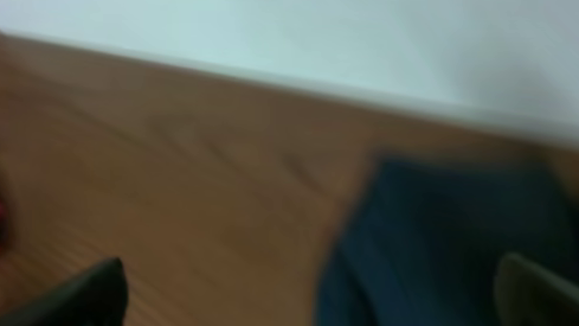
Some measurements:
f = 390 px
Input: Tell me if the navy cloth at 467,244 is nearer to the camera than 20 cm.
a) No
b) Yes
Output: a
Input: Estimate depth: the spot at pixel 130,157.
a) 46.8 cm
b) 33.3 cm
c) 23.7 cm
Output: a
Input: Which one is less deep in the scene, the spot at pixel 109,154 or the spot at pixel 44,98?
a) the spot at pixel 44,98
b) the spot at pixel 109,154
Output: b
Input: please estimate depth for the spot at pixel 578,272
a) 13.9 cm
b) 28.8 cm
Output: b
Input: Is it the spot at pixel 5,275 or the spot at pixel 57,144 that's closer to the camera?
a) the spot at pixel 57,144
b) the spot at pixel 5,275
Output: b
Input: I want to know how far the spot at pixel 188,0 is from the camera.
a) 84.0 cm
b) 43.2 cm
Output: b
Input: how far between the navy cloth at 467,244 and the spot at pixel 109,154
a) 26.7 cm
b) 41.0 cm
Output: b
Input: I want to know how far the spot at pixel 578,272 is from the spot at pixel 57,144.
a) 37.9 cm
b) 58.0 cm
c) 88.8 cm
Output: b
